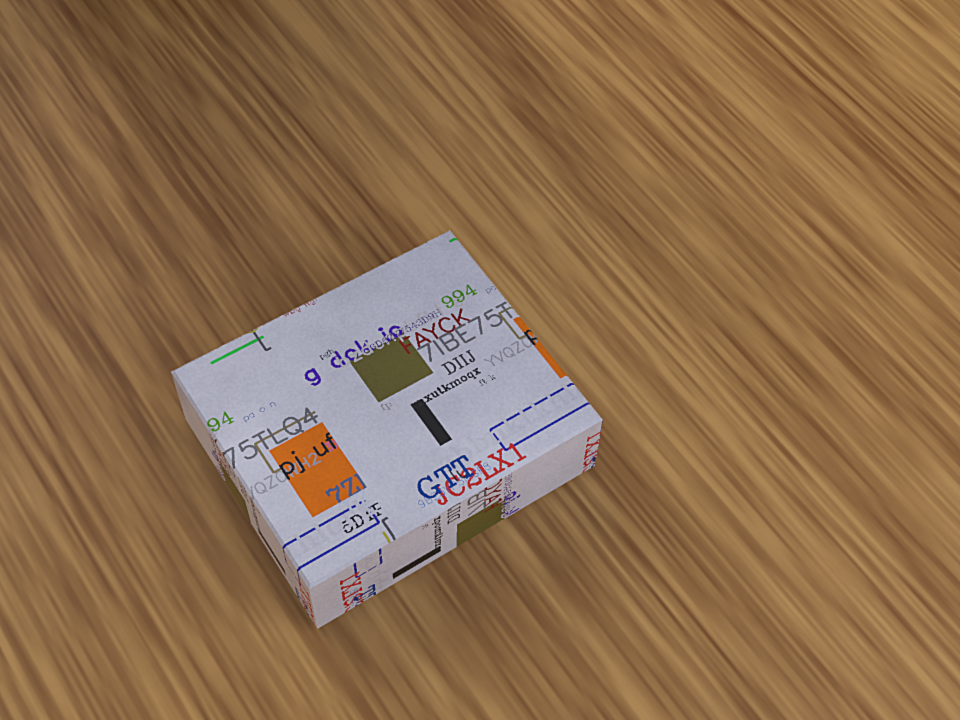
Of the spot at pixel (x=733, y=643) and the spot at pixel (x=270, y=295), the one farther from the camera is the spot at pixel (x=270, y=295).
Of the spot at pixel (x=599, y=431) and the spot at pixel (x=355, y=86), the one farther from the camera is the spot at pixel (x=355, y=86).
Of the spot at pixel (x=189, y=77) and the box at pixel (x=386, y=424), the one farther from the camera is the spot at pixel (x=189, y=77).
